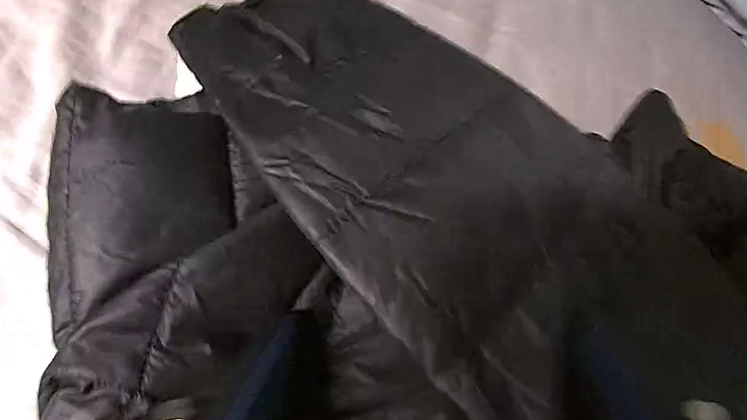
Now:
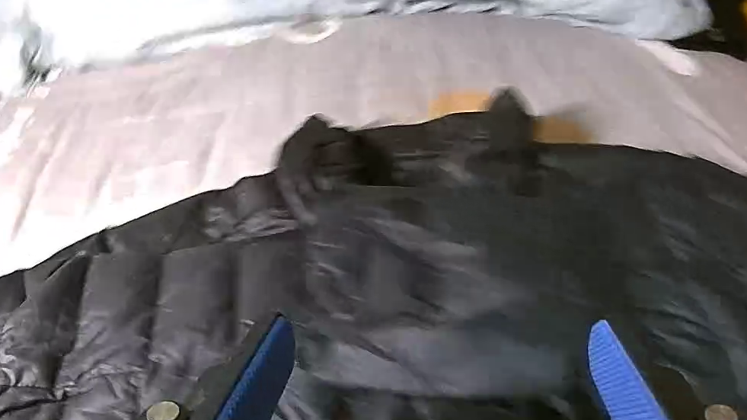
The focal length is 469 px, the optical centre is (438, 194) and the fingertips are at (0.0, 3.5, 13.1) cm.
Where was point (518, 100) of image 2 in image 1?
out of view
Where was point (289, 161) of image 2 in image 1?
[655, 151]
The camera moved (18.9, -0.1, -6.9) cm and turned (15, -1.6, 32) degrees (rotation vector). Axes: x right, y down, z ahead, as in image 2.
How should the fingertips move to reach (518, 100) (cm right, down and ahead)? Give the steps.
Same point in image 1: out of view, so can't triangulate
Estimated depth ≈ 31.4 cm
Right of the camera ≈ 5.5 cm
Down from the camera ≈ -6.4 cm
From the fingertips = (right, down, depth) − fingertips = (5.5, -6.4, 31.4) − (0.0, 3.5, 13.1) = (5.5, -9.9, 18.3) cm
Between the fingers? no
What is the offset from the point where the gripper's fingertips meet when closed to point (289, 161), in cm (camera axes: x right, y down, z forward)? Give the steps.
Same point in image 1: (655, 151)
Lens distortion: large, but it has little effect on this depth
Corrected for the turn = (655, 151) rotated by (-15, 1.6, -32) degrees = (643, 156)
Parallax in x = 643 − 289 = 354 px
Pixels from centre = 643 − 438 = 205 px
Depth = (focal length × move right − pixels from centre × move ahead) / parallax = (469 × 18.9 − 205 × (-6.9)) / 354 = (8864.1 − (-1414.5)) / 354 = 10278.6 / 354 = 29.0 cm
Right of the camera ≈ -9.6 cm
Down from the camera ≈ -2.1 cm
From the fingertips = (right, down, depth) − fingertips = (-9.6, -2.1, 29.0) − (0.0, 3.5, 13.1) = (-9.6, -5.6, 15.9) cm
Between the fingers? no
